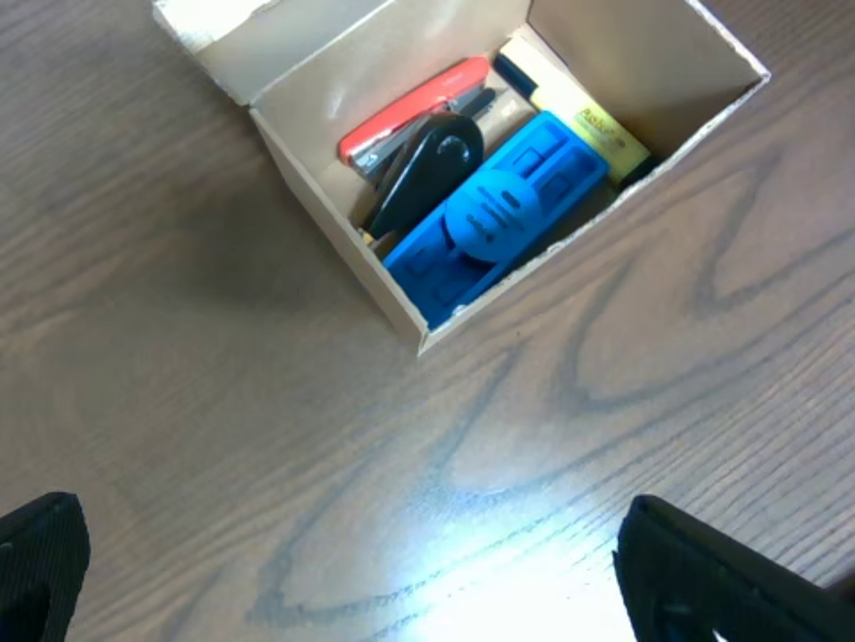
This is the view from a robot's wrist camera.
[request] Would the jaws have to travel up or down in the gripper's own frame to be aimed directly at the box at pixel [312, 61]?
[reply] For pointing at the box at pixel [312, 61], the required vertical shift in gripper coordinates is up.
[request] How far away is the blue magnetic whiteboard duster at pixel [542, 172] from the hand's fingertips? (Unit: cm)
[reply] Approximately 28.5 centimeters.
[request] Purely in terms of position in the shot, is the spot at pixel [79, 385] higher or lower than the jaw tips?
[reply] The spot at pixel [79, 385] is higher in the shot.
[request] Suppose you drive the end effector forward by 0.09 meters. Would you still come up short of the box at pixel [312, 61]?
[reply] Yep
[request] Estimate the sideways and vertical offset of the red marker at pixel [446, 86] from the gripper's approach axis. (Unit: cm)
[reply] Shift 5.9 centimeters to the right and 4.7 centimeters up.
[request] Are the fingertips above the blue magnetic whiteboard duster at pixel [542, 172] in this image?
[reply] Nope.
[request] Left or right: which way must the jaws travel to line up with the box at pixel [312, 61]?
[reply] For the box at pixel [312, 61], it's left.
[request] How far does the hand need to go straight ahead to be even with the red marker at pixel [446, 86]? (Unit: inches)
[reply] About 11.8 inches, forward only.
